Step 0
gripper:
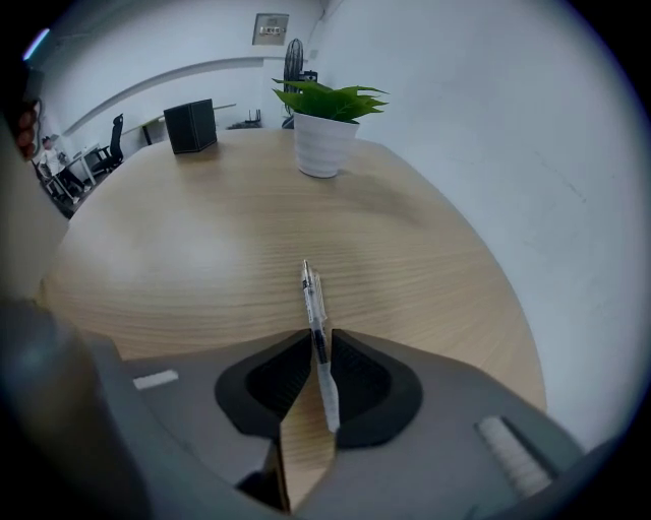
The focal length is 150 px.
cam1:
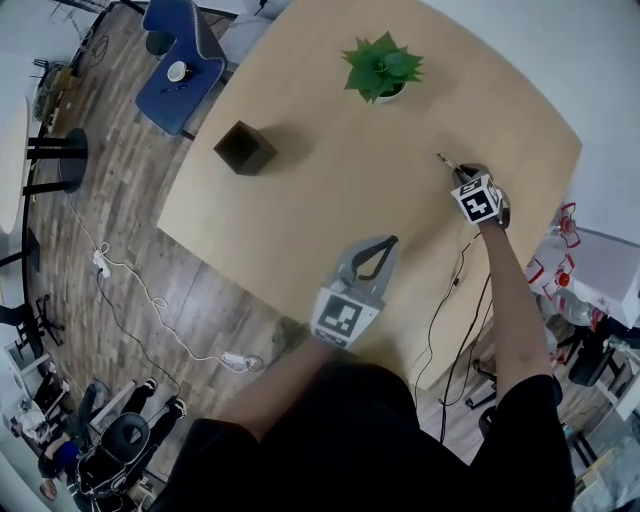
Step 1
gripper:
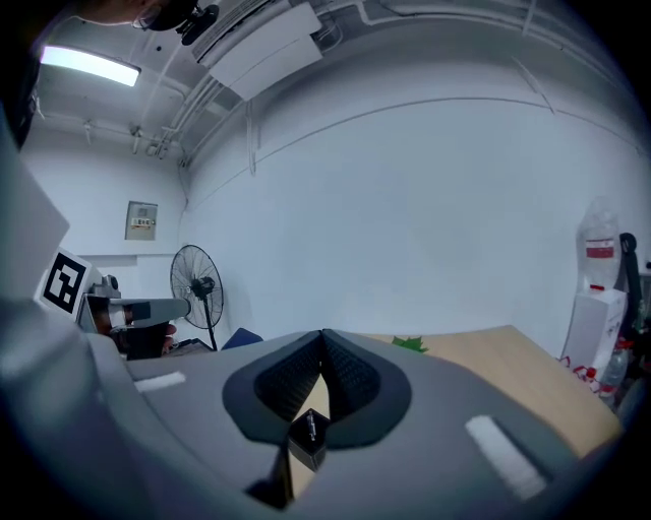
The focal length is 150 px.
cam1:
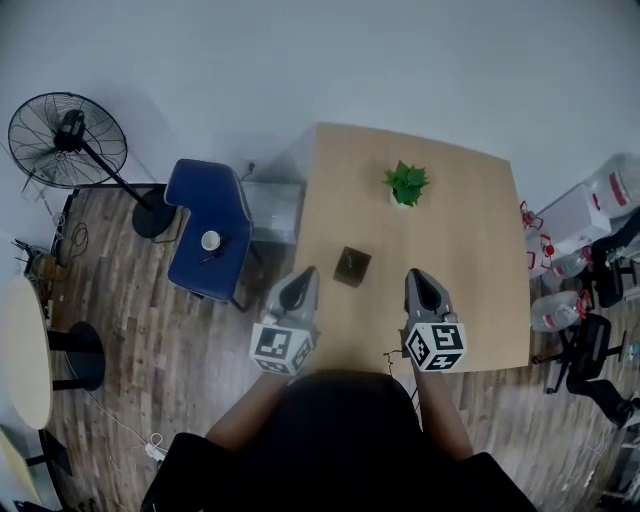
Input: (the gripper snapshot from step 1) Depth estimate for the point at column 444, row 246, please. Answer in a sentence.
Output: The distance between the lens and the point at column 444, row 246 is 64.2 cm.
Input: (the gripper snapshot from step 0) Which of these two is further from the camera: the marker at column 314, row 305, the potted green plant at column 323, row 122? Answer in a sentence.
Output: Checking the marker at column 314, row 305 against the potted green plant at column 323, row 122, the farther from the camera turns out to be the potted green plant.
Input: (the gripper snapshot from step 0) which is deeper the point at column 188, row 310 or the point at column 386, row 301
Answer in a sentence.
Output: Comparing the point at column 386, row 301 and the point at column 188, row 310, the more distant object is the point at column 386, row 301.
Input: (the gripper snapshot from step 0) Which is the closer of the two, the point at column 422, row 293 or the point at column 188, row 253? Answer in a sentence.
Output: From the camera's viewpoint, the closer of the point at column 422, row 293 and the point at column 188, row 253 is the point at column 188, row 253.
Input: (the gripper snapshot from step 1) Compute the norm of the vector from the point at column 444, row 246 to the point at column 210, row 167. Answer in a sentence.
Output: The distance separating the point at column 444, row 246 and the point at column 210, row 167 is roughly 256.5 cm.
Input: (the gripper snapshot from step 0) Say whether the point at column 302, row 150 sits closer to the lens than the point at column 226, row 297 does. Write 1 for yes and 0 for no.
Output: 0
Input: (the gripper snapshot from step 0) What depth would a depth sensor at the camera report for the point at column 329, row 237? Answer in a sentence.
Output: The point at column 329, row 237 appears at a camera distance of 17.5 cm.
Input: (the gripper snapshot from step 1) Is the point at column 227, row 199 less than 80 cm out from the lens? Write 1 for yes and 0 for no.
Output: 0
